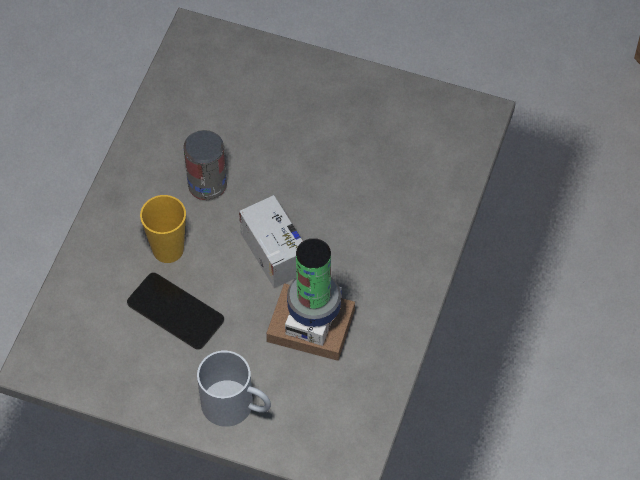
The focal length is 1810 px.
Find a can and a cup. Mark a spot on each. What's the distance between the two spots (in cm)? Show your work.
Can: at (205, 165), depth ≈ 295.6 cm
Cup: at (164, 227), depth ≈ 299.1 cm
Offset across the image ≈ 12.3 cm
Depth offset = 299.1 - 295.6 = 3.5 cm
Distance = sqrt(offset across the image^2 + depth offset^2) = sqrt(12.3^2 + 3.5^2) = 12.8 cm
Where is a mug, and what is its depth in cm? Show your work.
Location: (227, 389)
Opposite edges: (210, 354), (243, 420)
Span in pixels = sqrt((243 - 210)^2 + (420 - 354)^2) = 74 px
Physical span ≈ 12.1 cm
Distance from the camera = focal length * physical span / span in pixels = 1810 * 12.1 / 74 = 296.0 cm
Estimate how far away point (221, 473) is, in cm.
346.4
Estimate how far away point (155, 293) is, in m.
2.952
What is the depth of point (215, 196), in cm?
304.4
